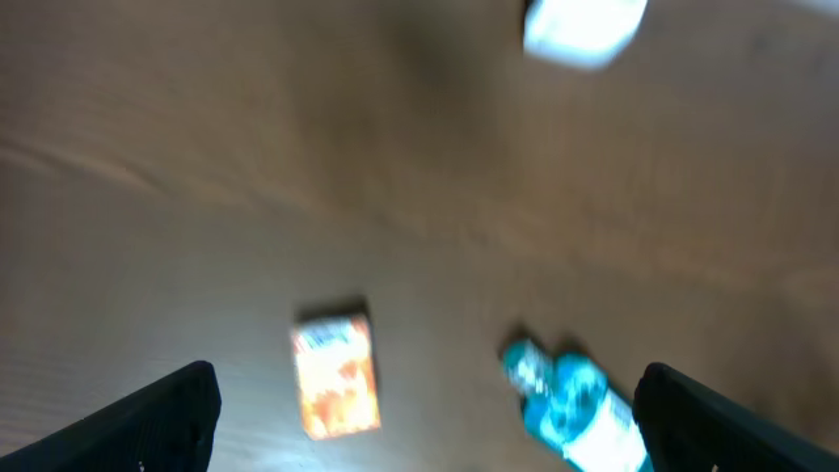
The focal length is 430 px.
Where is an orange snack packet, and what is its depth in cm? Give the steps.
Position in the image: (333, 342)
Opposite edges: (329, 318), (342, 434)
Size in the image = √((342 − 329)² + (434 − 318)²) = 117 px
Actual size ≈ 7.9 cm
Distance = focal length × actual size / size in the image = 430 × 7.9 / 117 = 29.0 cm
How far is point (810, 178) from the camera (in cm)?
44.3
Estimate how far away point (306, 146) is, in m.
0.319
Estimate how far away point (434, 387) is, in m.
0.333
